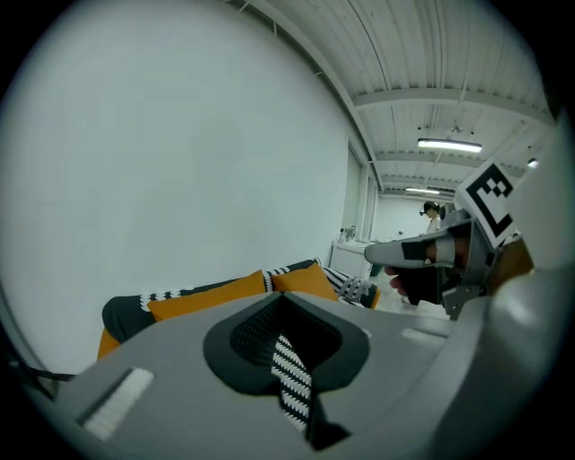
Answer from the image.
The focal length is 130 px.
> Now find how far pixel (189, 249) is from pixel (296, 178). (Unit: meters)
About 0.795 m, straight-line.
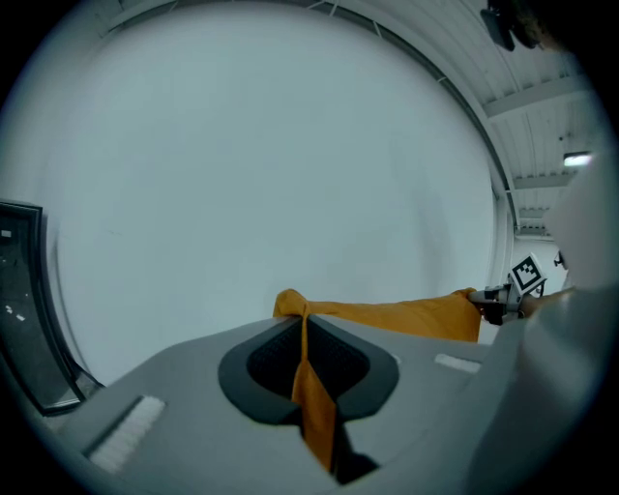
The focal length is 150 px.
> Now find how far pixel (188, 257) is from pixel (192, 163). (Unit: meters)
About 0.229 m, straight-line.
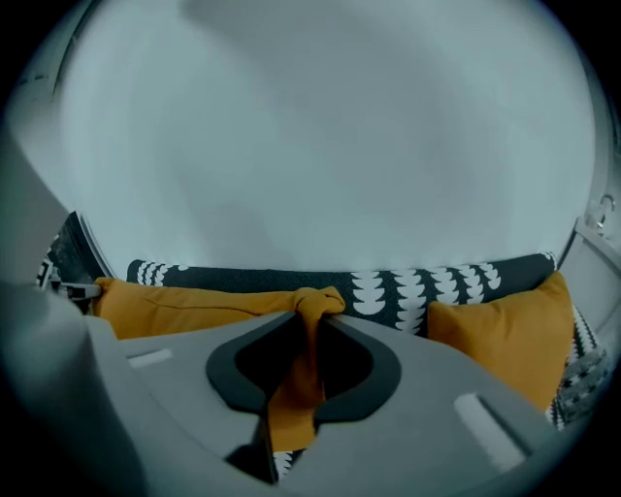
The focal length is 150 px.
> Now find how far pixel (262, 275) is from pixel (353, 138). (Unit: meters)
About 0.230 m, straight-line.
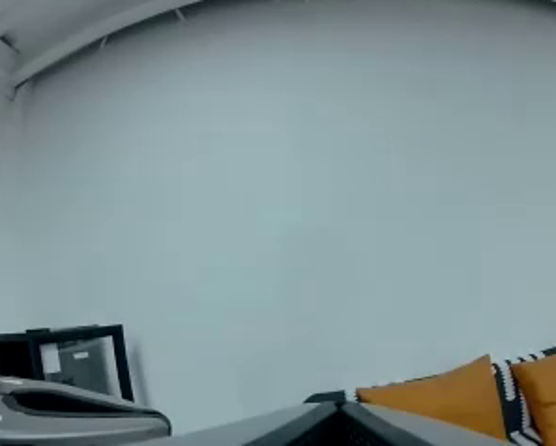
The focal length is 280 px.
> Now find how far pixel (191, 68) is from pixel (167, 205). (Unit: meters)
About 0.697 m, straight-line.
